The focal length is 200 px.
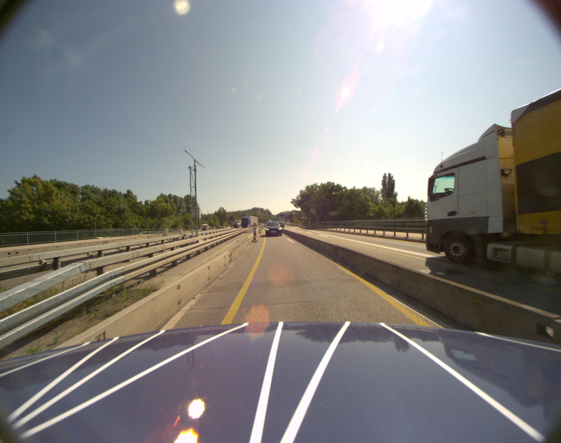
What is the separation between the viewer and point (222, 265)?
20.4ft

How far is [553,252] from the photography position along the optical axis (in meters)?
4.08

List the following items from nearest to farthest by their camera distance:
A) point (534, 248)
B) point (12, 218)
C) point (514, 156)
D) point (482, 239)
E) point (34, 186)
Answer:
point (534, 248)
point (514, 156)
point (482, 239)
point (12, 218)
point (34, 186)

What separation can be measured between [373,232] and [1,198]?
50.5 m

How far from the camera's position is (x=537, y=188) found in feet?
13.6

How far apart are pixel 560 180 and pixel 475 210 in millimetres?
1670

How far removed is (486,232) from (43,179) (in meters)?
51.2

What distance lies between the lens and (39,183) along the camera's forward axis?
3024cm

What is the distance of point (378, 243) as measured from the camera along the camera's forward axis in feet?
39.8

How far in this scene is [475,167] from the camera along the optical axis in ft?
17.5

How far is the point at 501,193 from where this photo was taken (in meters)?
4.79

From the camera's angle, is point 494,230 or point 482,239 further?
point 482,239

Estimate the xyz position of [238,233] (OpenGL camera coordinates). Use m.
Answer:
(-4.97, -1.07, -22.71)

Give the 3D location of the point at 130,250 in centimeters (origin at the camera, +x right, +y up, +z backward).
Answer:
(-644, -113, -840)

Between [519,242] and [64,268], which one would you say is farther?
[64,268]

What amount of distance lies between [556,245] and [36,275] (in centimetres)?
1205

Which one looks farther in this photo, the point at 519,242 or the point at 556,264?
the point at 519,242

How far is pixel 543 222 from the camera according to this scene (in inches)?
162

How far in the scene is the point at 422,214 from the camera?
34974mm

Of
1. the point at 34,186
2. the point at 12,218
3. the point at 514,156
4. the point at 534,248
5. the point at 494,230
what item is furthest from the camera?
the point at 34,186

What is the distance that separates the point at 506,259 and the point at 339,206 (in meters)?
32.8

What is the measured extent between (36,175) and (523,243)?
5224 cm

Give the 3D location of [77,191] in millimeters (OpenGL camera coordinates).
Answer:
(-67684, 10474, -65212)
